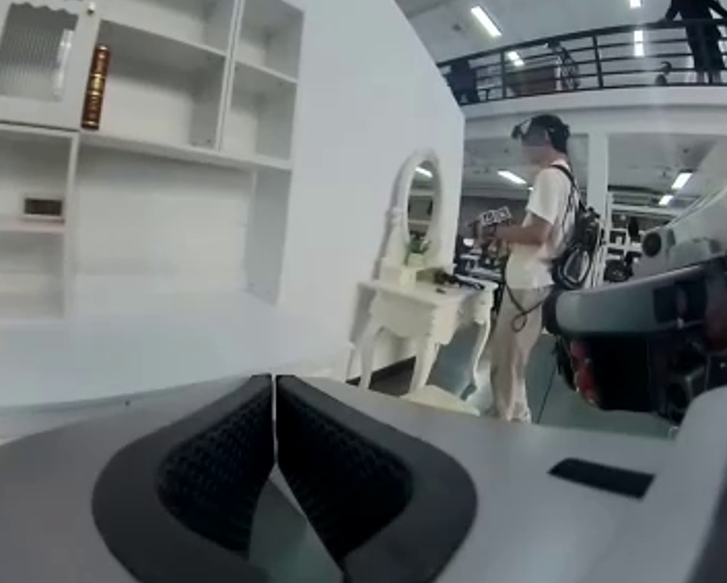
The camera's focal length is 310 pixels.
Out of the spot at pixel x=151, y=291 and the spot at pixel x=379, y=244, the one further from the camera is the spot at pixel x=379, y=244.
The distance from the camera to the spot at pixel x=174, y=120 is 82.4 centimetres.
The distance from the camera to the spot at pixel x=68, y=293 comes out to 57.4 centimetres.
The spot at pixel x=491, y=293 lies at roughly 211.0 centimetres from the camera.
